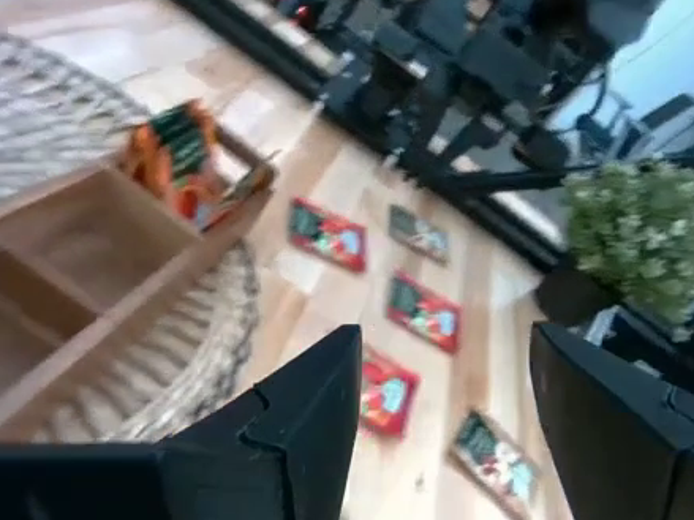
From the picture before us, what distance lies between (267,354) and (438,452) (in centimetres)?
14.1

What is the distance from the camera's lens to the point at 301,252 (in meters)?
0.433

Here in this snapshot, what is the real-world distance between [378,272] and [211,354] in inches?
7.74

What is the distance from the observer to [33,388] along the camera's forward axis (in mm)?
206

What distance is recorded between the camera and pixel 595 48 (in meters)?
0.344

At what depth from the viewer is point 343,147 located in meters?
0.600

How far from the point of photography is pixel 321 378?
0.080 metres

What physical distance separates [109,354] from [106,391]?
0.018 meters

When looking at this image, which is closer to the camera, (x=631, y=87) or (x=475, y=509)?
(x=475, y=509)

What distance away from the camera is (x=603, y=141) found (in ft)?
12.264

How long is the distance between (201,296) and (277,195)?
15.3 cm

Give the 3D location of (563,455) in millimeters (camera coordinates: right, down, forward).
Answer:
(38, 35, 86)

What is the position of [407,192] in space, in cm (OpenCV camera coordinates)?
(7.4, -8.2, 61.6)

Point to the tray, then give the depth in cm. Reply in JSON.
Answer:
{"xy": [37, 286], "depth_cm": 24.4}

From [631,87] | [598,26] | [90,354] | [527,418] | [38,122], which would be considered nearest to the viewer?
[90,354]

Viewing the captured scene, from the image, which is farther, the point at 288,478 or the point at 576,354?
the point at 576,354

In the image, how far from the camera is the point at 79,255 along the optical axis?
0.306 m

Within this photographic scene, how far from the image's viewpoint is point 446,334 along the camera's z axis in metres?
0.457
